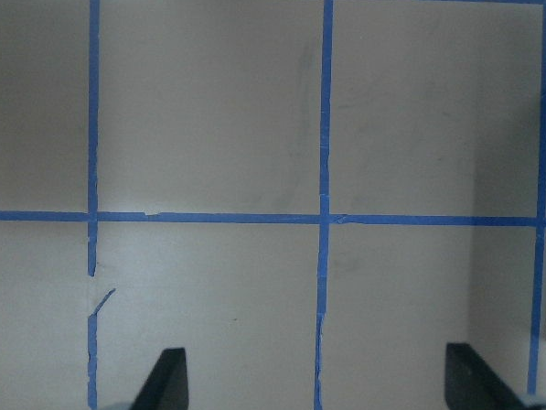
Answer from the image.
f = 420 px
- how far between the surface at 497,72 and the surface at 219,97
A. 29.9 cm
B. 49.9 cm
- A.
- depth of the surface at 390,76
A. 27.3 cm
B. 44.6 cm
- B.
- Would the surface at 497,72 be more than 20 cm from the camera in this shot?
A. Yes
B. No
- A.
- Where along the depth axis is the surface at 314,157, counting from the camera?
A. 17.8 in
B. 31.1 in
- A.
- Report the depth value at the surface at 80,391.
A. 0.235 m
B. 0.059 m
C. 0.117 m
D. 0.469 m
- D.
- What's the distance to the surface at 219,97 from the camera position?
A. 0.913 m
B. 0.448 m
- B.
